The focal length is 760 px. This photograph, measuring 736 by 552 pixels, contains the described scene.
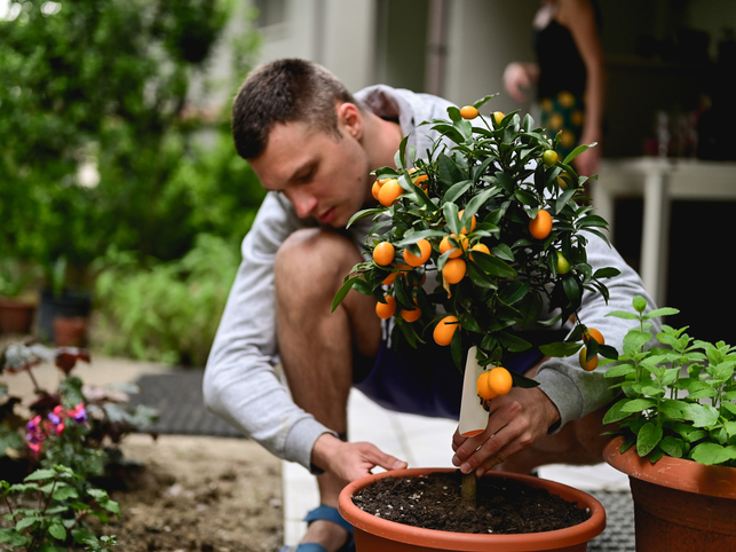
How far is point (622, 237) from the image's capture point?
12.6 feet

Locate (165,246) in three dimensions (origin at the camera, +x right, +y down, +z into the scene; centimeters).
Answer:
(-163, -23, 606)

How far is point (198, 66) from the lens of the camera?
6.09m

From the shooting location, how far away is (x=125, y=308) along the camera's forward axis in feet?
16.1

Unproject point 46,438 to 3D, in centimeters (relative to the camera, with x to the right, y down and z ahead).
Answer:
(-79, 40, 184)

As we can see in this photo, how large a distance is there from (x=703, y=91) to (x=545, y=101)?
1369 millimetres

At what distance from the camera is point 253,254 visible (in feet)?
6.02

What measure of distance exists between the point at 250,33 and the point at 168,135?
1.16 m

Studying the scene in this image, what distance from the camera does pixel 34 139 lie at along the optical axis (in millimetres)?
5681

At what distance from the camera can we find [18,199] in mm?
5703

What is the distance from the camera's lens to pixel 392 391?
71.2 inches

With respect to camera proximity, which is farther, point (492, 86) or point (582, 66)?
point (492, 86)

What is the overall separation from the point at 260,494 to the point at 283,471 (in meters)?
0.21

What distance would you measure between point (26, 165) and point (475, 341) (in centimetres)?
555

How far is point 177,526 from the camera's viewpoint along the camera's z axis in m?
1.87

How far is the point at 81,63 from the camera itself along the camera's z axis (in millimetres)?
5655

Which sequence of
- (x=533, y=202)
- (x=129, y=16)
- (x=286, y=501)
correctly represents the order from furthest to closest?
1. (x=129, y=16)
2. (x=286, y=501)
3. (x=533, y=202)

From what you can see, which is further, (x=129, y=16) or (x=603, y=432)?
(x=129, y=16)

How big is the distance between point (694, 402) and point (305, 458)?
719mm

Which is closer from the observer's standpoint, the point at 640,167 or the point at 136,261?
the point at 640,167

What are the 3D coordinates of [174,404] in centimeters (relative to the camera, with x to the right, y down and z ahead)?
(-87, 58, 338)

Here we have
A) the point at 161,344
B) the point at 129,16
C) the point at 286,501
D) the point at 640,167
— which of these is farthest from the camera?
the point at 129,16

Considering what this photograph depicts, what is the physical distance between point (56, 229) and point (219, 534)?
4.48 m
